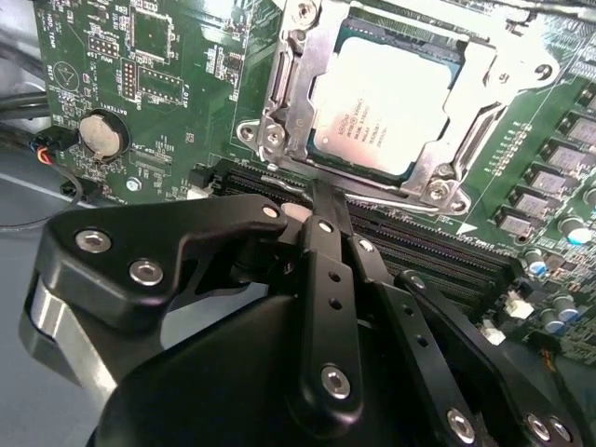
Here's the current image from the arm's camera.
| depth diff the round coin battery at 101,136 - the cpu at 386,106 | 4 cm |
| the green motherboard at 168,102 depth | 16 cm |
| measured distance pixel 264,22 to pixel 290,383 | 12 cm |
| pixel 223,46 or pixel 290,383 in front | pixel 290,383 |
| distant one of pixel 383,305, pixel 422,101 | pixel 422,101 |
